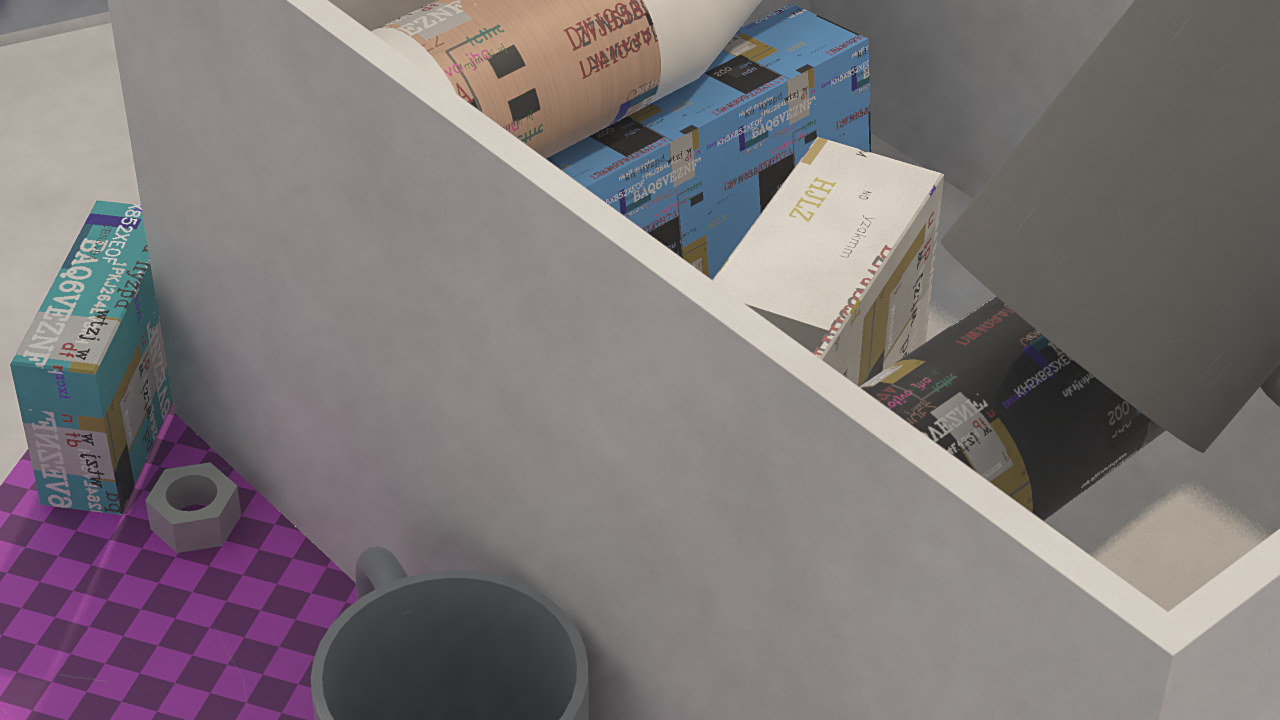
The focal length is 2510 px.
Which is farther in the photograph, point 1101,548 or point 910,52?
point 910,52

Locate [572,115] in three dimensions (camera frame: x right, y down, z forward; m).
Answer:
(-0.021, -0.077, 0.786)

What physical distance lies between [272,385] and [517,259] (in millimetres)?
183

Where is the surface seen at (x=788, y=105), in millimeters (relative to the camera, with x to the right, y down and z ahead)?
(50, -86, 849)

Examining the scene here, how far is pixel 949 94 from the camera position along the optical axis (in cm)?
92.9

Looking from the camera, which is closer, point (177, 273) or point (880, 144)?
point (177, 273)

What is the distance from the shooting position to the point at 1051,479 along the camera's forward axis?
0.68m

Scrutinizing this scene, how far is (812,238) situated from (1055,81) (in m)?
0.15

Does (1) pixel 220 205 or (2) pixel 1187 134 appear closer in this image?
(2) pixel 1187 134

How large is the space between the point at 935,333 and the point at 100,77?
1.38 m

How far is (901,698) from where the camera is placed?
575mm

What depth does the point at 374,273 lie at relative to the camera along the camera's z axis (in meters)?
0.69

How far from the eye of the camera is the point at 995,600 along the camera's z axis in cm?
52.8

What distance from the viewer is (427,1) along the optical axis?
827 millimetres

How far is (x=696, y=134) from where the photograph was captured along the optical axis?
824 mm

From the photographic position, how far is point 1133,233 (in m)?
0.60

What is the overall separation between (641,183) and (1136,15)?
229 millimetres
